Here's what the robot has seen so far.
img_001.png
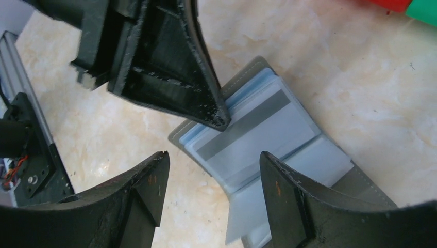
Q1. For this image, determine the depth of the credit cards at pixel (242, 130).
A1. That's 178 millimetres.

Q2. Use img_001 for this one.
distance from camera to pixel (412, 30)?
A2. Approximately 167 millimetres.

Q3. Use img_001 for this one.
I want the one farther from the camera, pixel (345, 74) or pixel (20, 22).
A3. Pixel (20, 22), I'd say.

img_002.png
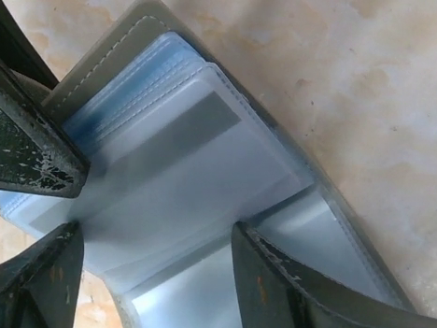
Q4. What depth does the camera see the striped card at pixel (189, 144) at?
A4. 120 millimetres, roughly.

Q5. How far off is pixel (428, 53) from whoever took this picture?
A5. It's roughly 135 millimetres from the lens.

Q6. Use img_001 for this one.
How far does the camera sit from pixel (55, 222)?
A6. I'd say 46 millimetres.

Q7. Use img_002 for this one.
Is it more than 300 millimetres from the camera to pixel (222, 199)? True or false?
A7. false

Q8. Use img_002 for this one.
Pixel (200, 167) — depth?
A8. That's 127 millimetres.

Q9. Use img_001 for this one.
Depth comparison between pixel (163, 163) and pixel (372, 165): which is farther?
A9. Farther: pixel (372, 165)

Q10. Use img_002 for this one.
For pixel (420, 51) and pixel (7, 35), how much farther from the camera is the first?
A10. 28 millimetres more distance.

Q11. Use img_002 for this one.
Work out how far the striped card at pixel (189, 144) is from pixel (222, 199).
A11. I'd say 26 millimetres.

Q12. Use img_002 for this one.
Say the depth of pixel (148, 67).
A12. 106 millimetres from the camera.

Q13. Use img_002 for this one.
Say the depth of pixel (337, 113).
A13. It's about 144 millimetres away.

